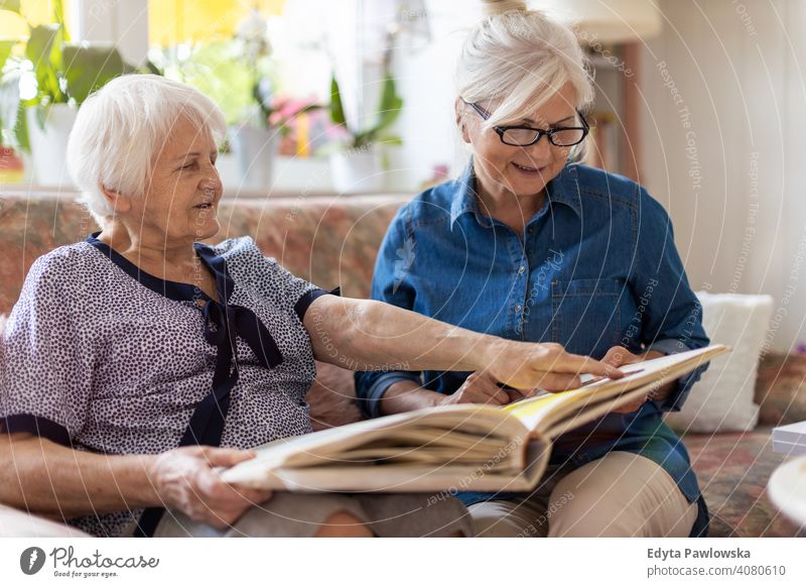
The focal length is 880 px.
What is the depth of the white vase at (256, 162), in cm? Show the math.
Endpoints: (253, 124), (253, 191)
Physical span ≈ 15.7 cm
Span in pixels = 191 - 124 = 67 px
Distance = focal length × physical span / span in pixels = 880 × 15.7 / 67 = 206.2 cm
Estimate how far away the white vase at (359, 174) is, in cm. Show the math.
Endpoints: (330, 171), (383, 171)
Physical span ≈ 13.6 cm
Span in pixels = 383 - 330 = 53 px
Distance = focal length × physical span / span in pixels = 880 × 13.6 / 53 = 225.8 cm
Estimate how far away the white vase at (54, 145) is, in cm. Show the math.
Endpoints: (51, 105), (51, 188)
Physical span ≈ 14.8 cm
Span in pixels = 188 - 105 = 83 px
Distance = focal length × physical span / span in pixels = 880 × 14.8 / 83 = 156.9 cm
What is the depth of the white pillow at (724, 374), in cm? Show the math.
Endpoints: (729, 293), (709, 433)
Physical span ≈ 29.7 cm
Span in pixels = √((729 - 709)² + (433 - 293)²) = 141 px
Distance = focal length × physical span / span in pixels = 880 × 29.7 / 141 = 185.4 cm
